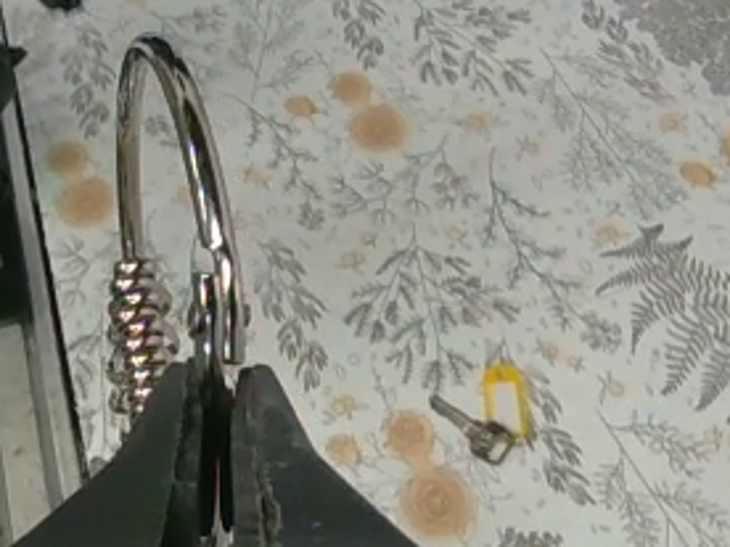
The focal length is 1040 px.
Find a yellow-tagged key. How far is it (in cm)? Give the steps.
Pixel: (503, 384)
Edge pixels: (501, 362), (509, 428)
Span in the image = sqrt((509 - 501)^2 + (428 - 362)^2) = 66 px
True span: about 3.9 cm
Depth = focal length * true span / span in the image = 1040 * 3.9 / 66 = 61.5 cm
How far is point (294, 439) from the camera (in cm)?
11.1
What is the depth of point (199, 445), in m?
0.109
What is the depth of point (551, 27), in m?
0.747
